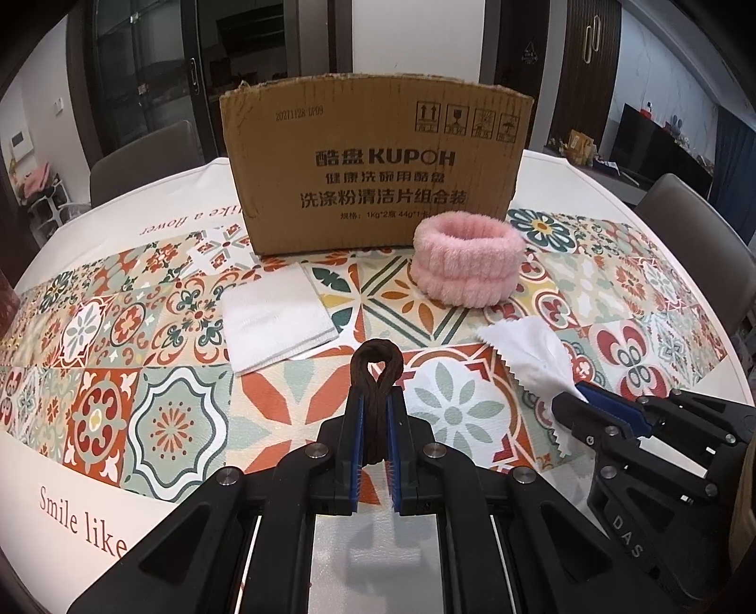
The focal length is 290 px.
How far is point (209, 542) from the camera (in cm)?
3.9
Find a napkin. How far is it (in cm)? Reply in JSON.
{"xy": [277, 318], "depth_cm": 19.7}
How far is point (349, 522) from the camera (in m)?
0.121
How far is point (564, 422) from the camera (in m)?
0.124
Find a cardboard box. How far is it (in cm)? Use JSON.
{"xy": [339, 160], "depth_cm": 18.2}
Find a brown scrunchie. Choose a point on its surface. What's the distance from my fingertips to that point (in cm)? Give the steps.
Where the fingertips would meet: pixel (374, 397), depth ~ 13.1 cm
Brown scrunchie: pixel (376, 350), depth ~ 11.4 cm
Ahead = object depth - fingertip depth = 11.4 - 13.1 = -1.7 cm
Right of the fingertips ~ 0.1 cm
Down from the fingertips ~ -2.3 cm
Total distance = sqrt(ahead**2 + right**2 + down**2) = sqrt((-1.7)**2 + 0.1**2 + (-2.3)**2) = 2.9 cm
